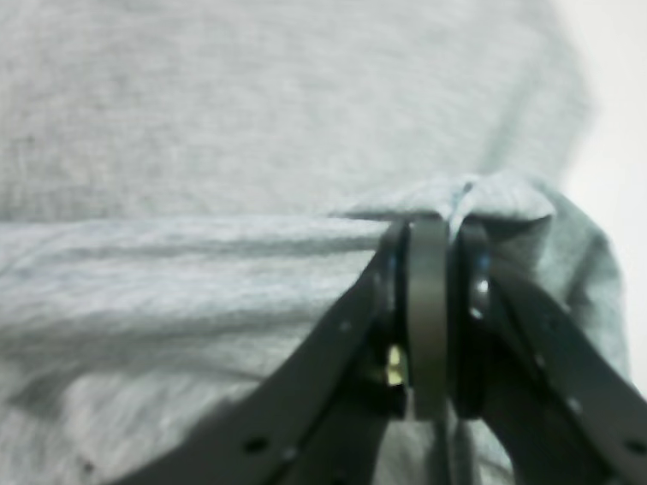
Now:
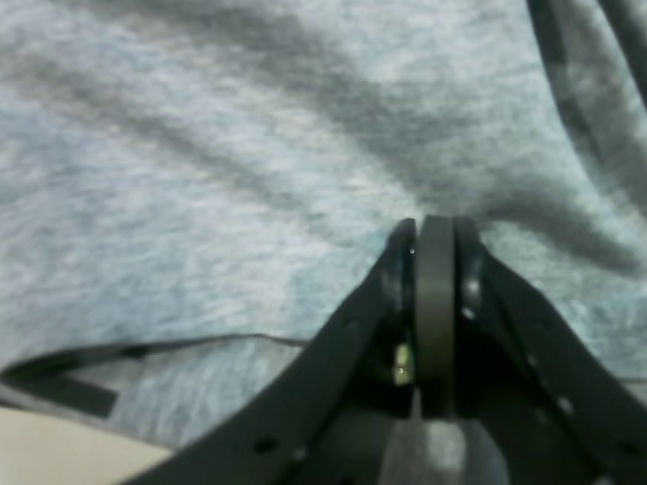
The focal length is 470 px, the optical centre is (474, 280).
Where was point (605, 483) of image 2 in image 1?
on the gripper
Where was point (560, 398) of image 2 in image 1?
on the gripper
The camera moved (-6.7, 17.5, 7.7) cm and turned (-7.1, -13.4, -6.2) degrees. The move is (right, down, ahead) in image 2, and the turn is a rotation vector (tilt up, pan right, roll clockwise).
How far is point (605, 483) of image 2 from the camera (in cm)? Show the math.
Match in image 1: it moves with the camera, so can't triangulate
Depth by eye ≈ 5.4 cm
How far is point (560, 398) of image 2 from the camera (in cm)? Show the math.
Match in image 1: it moves with the camera, so can't triangulate
Depth by eye ≈ 6.5 cm
